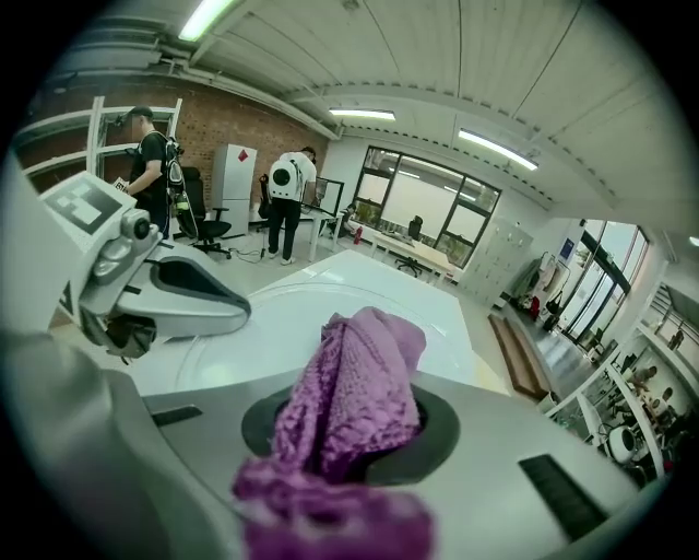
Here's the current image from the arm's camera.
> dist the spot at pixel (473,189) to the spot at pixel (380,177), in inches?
93.9 inches
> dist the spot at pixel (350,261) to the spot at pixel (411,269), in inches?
141.2 inches
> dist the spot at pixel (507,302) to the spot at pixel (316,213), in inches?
182.9 inches
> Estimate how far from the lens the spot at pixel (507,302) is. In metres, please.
3.155 metres
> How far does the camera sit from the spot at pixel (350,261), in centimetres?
36.2 centimetres
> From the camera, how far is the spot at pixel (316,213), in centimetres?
227.3 centimetres
